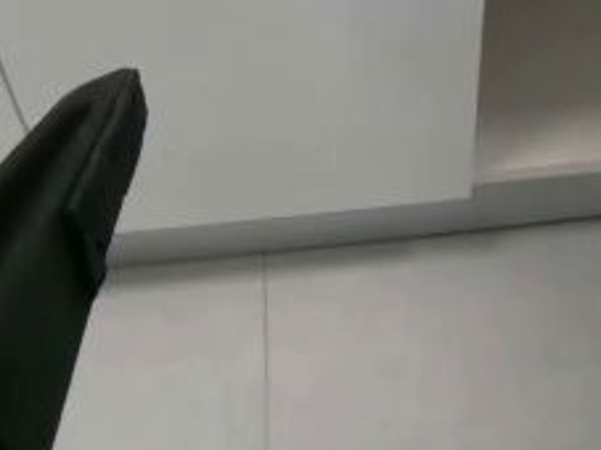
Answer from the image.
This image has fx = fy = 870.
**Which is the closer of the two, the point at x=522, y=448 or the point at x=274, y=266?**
point at x=522, y=448

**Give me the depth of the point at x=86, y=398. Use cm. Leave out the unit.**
83.7

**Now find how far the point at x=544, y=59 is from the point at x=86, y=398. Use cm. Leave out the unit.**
57.7

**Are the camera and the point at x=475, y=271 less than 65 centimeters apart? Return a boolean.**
False

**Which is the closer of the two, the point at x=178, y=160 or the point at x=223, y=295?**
point at x=178, y=160

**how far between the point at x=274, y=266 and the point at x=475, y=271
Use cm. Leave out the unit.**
20.8

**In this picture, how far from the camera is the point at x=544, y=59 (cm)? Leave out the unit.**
92.5

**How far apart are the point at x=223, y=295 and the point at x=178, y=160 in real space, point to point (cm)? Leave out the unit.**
17.8

